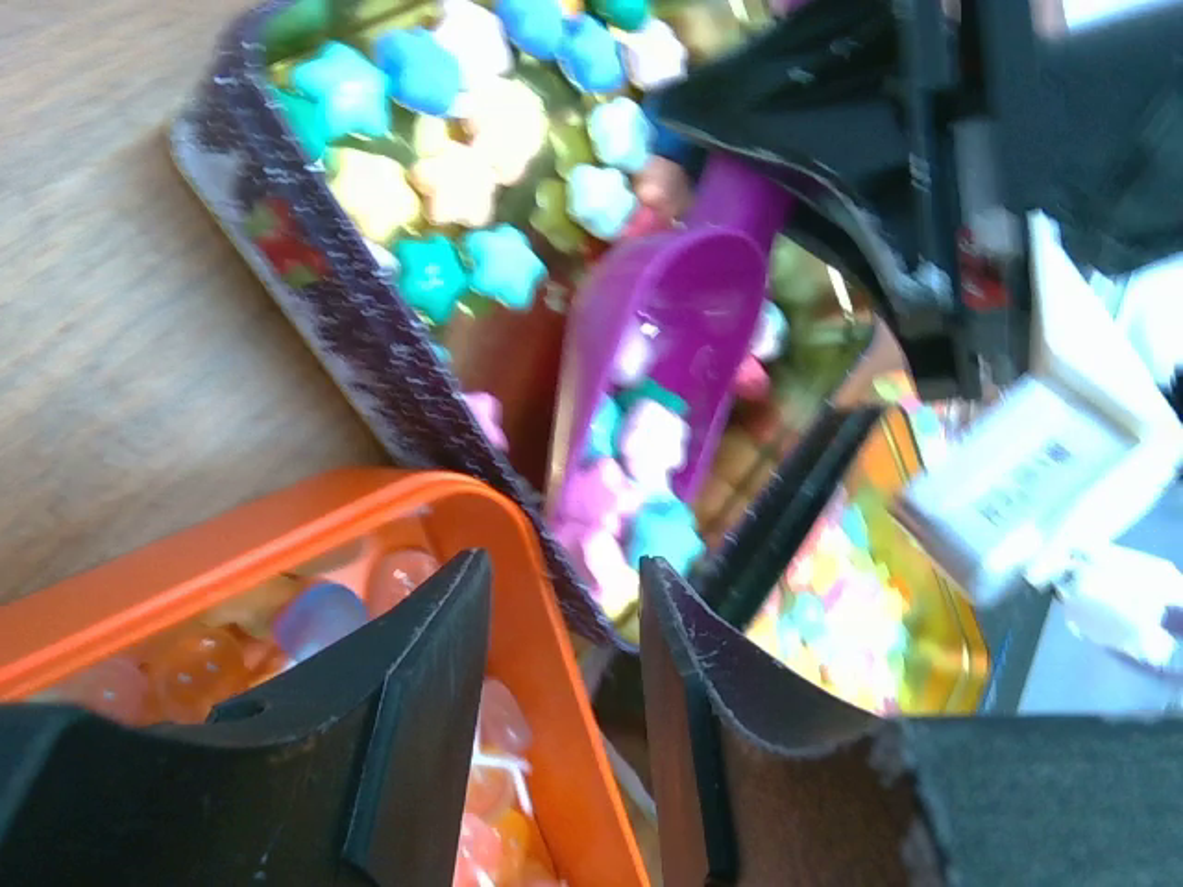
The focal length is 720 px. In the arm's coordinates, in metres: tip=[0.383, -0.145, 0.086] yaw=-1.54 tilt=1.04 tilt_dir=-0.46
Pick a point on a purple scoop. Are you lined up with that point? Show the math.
Purple scoop: at (692, 281)
Spot straight below the gripper: (515, 559)
Offset right in the picture ≈ 0.066 m
Offset up in the picture ≈ 0.075 m
Picture right, in the arm's axes = (cos(yaw), sin(yaw)) = (cos(-1.54), sin(-1.54)) = (0.031, -1.000)
Picture up, in the arm's axes = (-sin(yaw), cos(yaw)) = (1.000, 0.031)
Move = offset right · picture right + offset up · picture up = 0.066 · (0.031, -1.000) + 0.075 · (1.000, 0.031) = (0.077, -0.064) m
Target = tip + move = (0.383, -0.145) + (0.077, -0.064) = (0.460, -0.209) m
Length of the move = √(0.077² + (-0.064)²) = 0.100 m
Lined up (within 0.02 m)? 0.100 ≥ 0.02, so no
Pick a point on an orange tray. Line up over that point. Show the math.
Orange tray: at (113, 608)
Spot straight below the gripper: (515, 559)
Offset right in the picture ≈ -0.075 m
Offset up in the picture ≈ -0.004 m
Picture right, in the arm's axes = (cos(yaw), sin(yaw)) = (cos(-1.54), sin(-1.54)) = (0.031, -1.000)
Picture up, in the arm's axes = (-sin(yaw), cos(yaw)) = (1.000, 0.031)
Move = offset right · picture right + offset up · picture up = -0.075 · (0.031, -1.000) + (-0.004) · (1.000, 0.031) = (-0.006, 0.075) m
Target = tip + move = (0.383, -0.145) + (-0.006, 0.075) = (0.377, -0.070) m
Length of the move = √((-0.006)² + 0.075²) = 0.075 m
Lined up already (within 0.02 m)? 0.075 ≥ 0.02, so no
